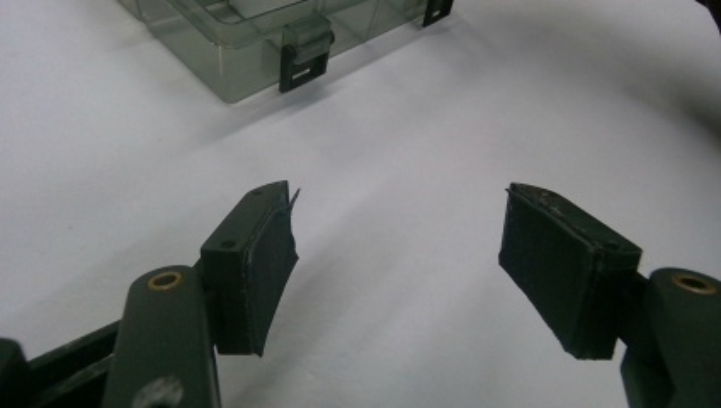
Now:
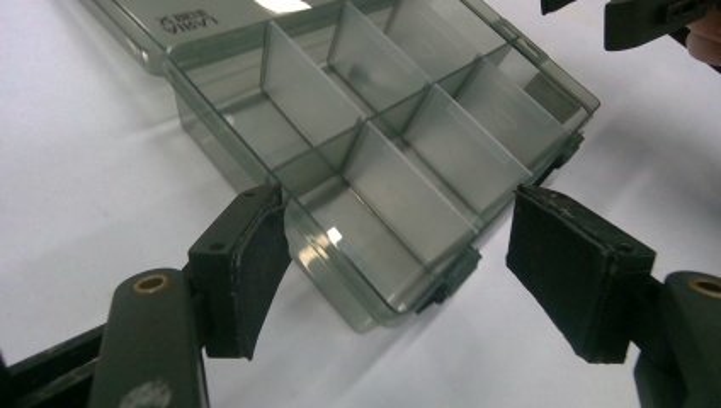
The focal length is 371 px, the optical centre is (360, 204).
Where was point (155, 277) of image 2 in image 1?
on the gripper
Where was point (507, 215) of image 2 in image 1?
[397, 46]
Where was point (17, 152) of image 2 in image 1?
out of view
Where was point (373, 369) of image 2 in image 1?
[241, 133]
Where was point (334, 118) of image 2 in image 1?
out of view
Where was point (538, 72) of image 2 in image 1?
out of view
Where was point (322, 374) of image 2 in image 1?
[189, 131]
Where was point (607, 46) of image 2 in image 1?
out of view
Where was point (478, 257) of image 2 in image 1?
[330, 26]
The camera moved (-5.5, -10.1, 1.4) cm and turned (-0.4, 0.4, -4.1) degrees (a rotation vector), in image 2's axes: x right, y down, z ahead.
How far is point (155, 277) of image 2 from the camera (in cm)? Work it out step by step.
Match in image 1: it moves with the camera, so can't triangulate
Depth by eye: about 6.3 cm
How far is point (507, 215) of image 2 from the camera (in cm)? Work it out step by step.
Match in image 1: (397, 46)
Lens distortion: small
Corrected for the turn = (397, 46) rotated by (0.4, -0.4, 4.1) degrees = (406, 46)
Shift in y = 46 - 215 = -169 px
Pixels from centre = 46 - 204 = -158 px
Depth = (focal length * move down - pixels from centre * move ahead) / shift = (371 * (-10.1) - (-158) * 1.4) / (-169) = (-3747.1 - (-221.2)) / (-169) = -3525.9 / (-169) = 20.9 cm
